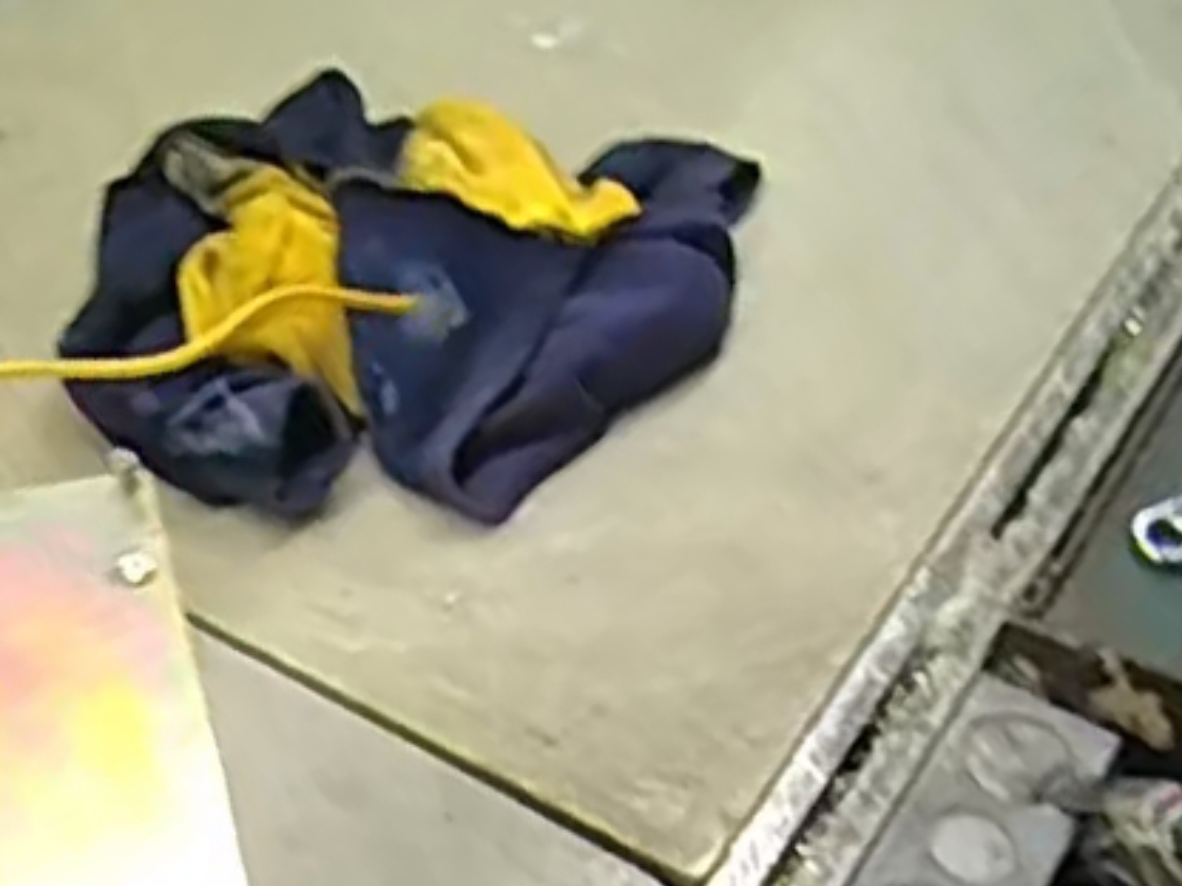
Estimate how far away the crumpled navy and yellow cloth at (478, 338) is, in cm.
74.7
